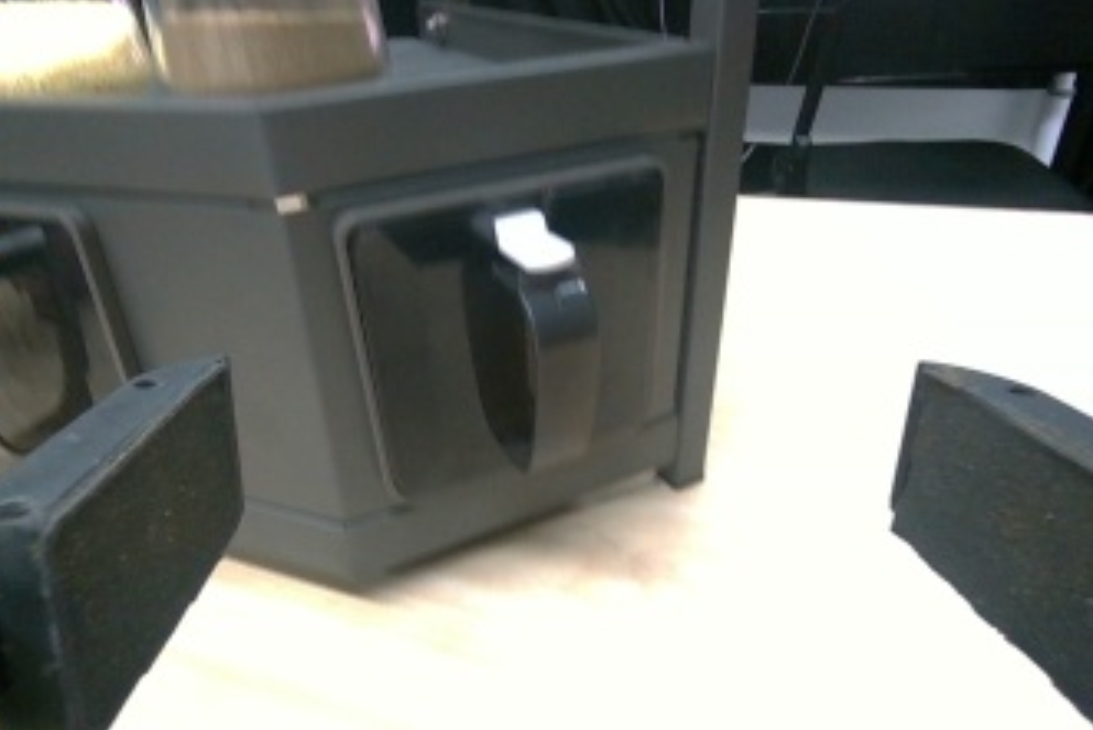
- From the camera's viewpoint, would 'go right of the jar at (262,4)' be a good hint for finding the small handle at (529,308)?
- yes
- Which way should a wrist camera swing, left or right, to re-center its view from the small handle at (529,308) to the jar at (262,4)?
- left
